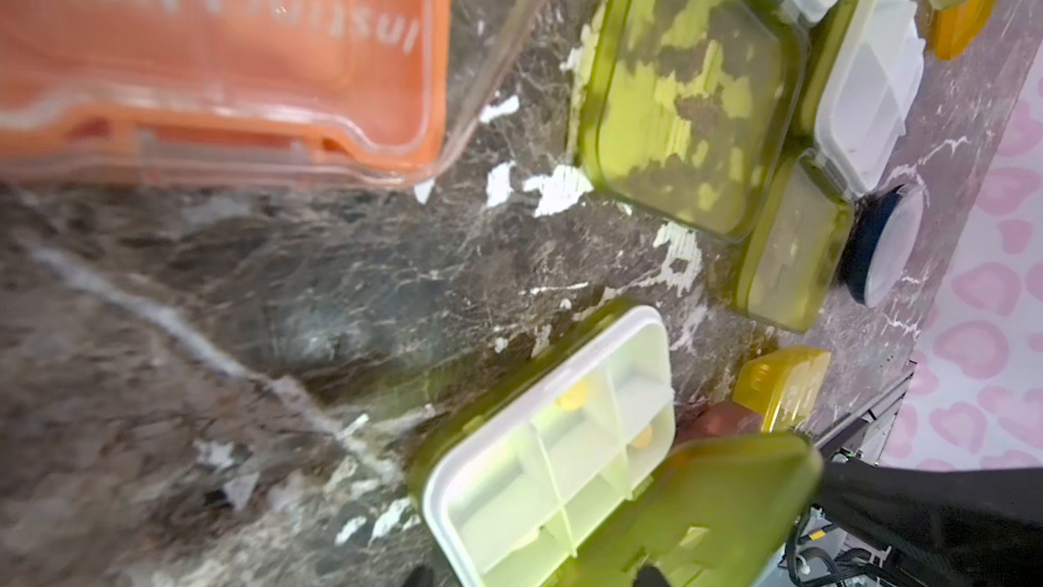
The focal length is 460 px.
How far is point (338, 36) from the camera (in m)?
0.069
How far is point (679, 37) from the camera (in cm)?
13.3
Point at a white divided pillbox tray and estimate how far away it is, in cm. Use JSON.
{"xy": [529, 483], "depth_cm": 12.8}
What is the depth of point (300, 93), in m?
0.068
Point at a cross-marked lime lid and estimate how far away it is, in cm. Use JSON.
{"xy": [696, 70], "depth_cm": 14.3}
